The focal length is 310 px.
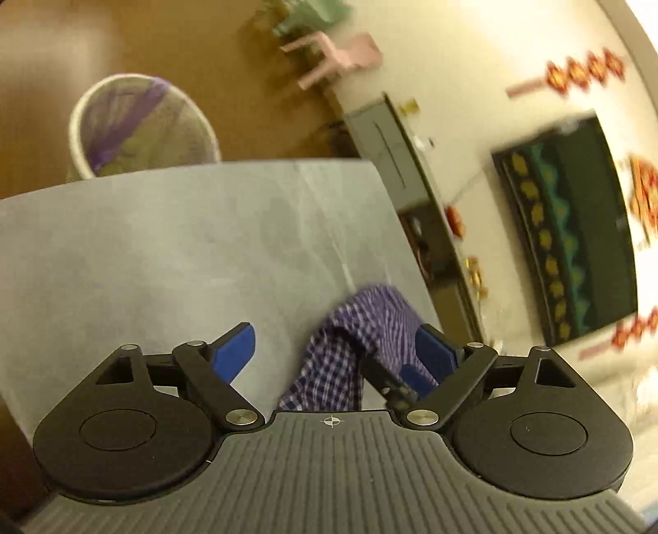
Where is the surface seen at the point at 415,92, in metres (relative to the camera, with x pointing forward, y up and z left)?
(1.744, 1.124, -0.531)

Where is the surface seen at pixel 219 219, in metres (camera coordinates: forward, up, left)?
(0.236, 0.036, 0.092)

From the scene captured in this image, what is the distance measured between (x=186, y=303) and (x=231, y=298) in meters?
0.042

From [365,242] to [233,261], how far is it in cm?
28.4

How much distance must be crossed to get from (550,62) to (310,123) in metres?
1.665

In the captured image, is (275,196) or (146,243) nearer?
(146,243)

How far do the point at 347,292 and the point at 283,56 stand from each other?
1997 mm

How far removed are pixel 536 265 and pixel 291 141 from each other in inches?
65.58

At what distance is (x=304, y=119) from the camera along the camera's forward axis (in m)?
1.683

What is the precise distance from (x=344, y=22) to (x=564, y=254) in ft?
7.182

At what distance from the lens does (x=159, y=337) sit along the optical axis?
0.161 metres

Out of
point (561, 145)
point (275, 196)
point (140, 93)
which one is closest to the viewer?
point (275, 196)

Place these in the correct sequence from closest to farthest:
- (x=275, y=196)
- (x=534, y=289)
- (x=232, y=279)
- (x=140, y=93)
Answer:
(x=232, y=279) < (x=275, y=196) < (x=140, y=93) < (x=534, y=289)

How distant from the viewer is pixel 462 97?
64.41 inches

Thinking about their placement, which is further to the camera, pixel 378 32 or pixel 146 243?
pixel 378 32

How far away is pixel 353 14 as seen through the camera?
1674 millimetres

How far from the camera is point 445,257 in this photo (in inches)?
72.76

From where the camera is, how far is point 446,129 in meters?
1.752

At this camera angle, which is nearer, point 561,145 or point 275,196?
point 275,196

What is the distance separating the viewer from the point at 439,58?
62.80 inches

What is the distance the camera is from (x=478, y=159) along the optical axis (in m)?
1.730

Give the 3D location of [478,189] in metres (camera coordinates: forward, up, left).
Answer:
(1.788, 0.477, -0.930)

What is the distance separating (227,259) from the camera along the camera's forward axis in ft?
0.759
